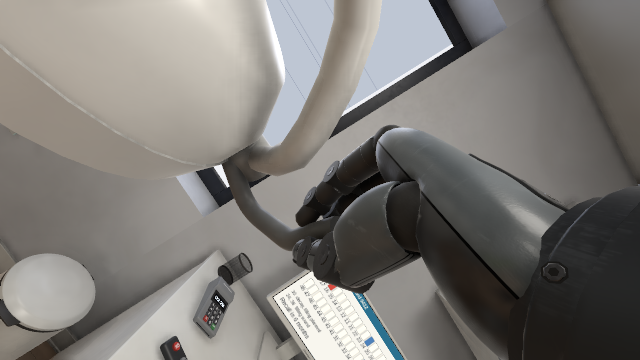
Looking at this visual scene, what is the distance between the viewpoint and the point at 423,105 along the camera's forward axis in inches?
41.85

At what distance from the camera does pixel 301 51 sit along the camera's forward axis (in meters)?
1.25

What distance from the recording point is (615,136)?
3.679ft

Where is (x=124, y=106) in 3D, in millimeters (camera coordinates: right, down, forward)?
(-95, -36, 124)

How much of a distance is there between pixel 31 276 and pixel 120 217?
0.30 meters

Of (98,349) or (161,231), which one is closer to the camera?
(98,349)

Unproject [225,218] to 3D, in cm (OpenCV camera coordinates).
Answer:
(-38.4, 15.6, 103.7)

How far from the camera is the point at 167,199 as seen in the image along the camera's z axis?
1017 millimetres

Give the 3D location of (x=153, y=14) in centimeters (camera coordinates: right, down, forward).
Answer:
(-6.9, -6.9, 10.7)

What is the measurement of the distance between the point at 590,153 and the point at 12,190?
237.7 cm

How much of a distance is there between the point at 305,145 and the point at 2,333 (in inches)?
43.03

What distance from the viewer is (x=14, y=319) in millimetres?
678

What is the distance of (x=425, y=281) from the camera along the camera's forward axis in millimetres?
1110

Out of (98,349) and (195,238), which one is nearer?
(98,349)

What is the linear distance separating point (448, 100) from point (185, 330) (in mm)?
1206

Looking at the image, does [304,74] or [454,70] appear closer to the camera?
[454,70]

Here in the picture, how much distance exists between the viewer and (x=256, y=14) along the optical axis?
0.477ft

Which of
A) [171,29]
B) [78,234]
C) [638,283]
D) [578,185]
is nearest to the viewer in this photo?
[638,283]

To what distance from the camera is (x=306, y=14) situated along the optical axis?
1242mm

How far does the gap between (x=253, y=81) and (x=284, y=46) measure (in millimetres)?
1253

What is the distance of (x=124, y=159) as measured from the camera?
156 millimetres

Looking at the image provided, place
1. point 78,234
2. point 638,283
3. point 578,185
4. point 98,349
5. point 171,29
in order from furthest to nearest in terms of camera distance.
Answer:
point 578,185, point 78,234, point 98,349, point 171,29, point 638,283

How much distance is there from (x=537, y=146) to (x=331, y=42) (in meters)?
1.36
